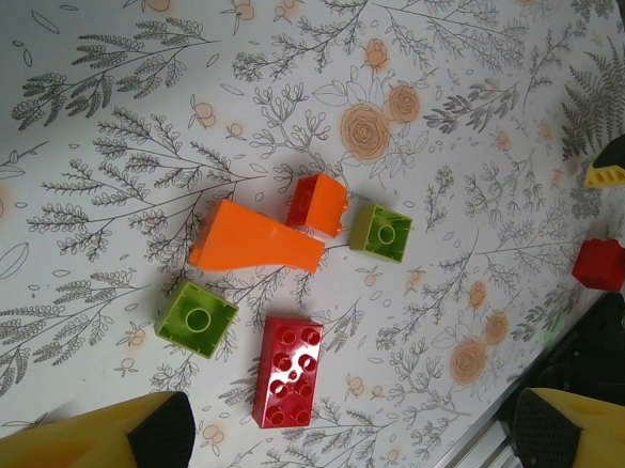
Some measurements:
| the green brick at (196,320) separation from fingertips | 6.0 in |
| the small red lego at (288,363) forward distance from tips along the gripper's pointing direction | 4.9 in |
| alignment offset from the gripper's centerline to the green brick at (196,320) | 3.3 in left / 2.2 in down |
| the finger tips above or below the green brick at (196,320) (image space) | below |
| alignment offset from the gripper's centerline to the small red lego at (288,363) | 1.4 in left / 3.6 in down |
